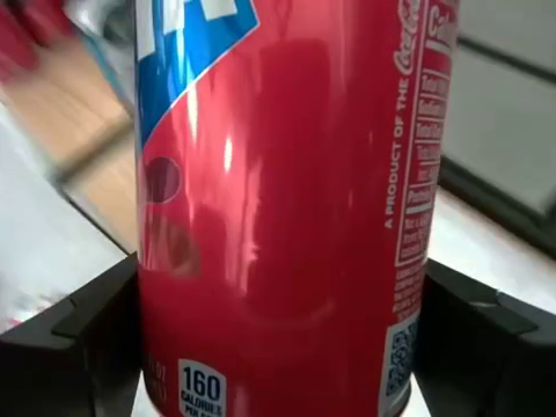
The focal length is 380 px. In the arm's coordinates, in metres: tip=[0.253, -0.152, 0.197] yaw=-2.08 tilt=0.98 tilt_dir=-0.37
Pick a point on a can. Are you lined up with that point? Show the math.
Can: at (294, 197)
Spot straight below the gripper: (270, 271)
Offset right in the picture ≈ 0.008 m
Offset up in the picture ≈ -0.009 m (as if seen from straight overhead; perspective puts the point's pixel above the landing spot)
Picture right, in the arm's axes = (cos(yaw), sin(yaw)) = (cos(-2.08), sin(-2.08)) = (-0.487, -0.873)
Picture up, in the arm's axes = (-sin(yaw), cos(yaw)) = (0.873, -0.487)
Move = offset right × picture right + offset up × picture up = 0.008 × (-0.487, -0.873) + (-0.009) × (0.873, -0.487) = (-0.012, -0.003) m
New position = tip + move = (0.253, -0.152) + (-0.012, -0.003) = (0.241, -0.155) m
Length of the move = √((-0.012)² + (-0.003)²) = 0.012 m
Lined up (within 0.02 m)? 0.012 < 0.02, so yes
